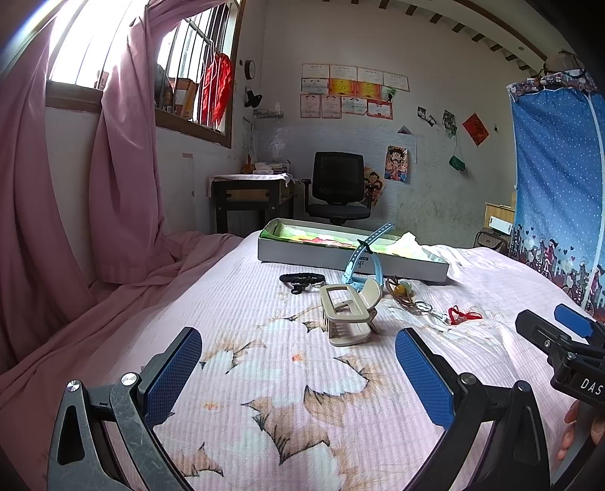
Question: Where in the image can you see a desk?
Answer: (250,200)

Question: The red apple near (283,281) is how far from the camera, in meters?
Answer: not found

Question: Which is the far one, the point at (293,91) or the pink curtain near (114,170)?
Answer: the point at (293,91)

Question: Check: the black office chair near (337,189) nearer than 3 metres to camera? Write 1 for yes and 0 for no.
Answer: 1

